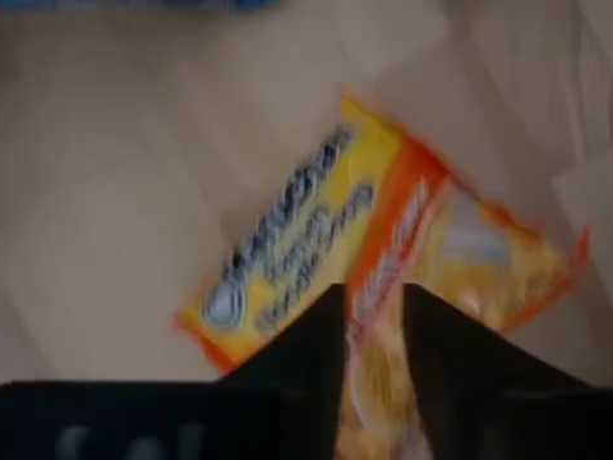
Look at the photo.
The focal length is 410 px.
Camera-to-spot at (381, 110) range in cm? Roughly is fine. Leave out the unit.
19
how far is the spot at (506, 375) from the spot at (188, 309) in real life
Use cm. Roughly is fine. Leave out the unit.
17
is the camera less than 9 centimetres away from the spot at (188, 309)
Answer yes or no.
no
What's the depth to the spot at (506, 105) in cm? Roughly is fine. Leave out the unit.
18
the depth at the spot at (506, 375) in cm? Roughly is fine. Leave out the unit.
6
